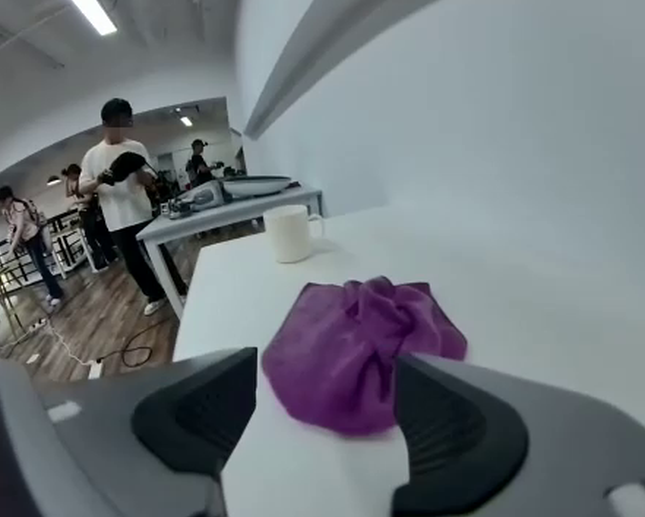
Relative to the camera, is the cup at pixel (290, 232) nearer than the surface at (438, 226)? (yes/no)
Yes
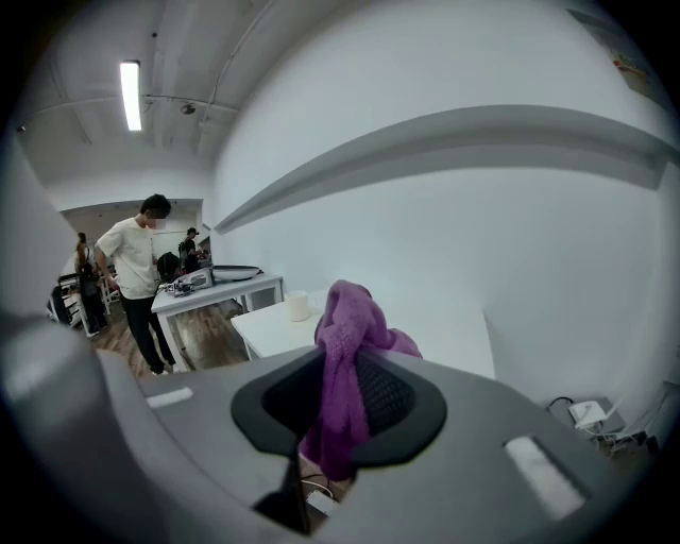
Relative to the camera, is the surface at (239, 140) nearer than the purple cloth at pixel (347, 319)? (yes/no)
No
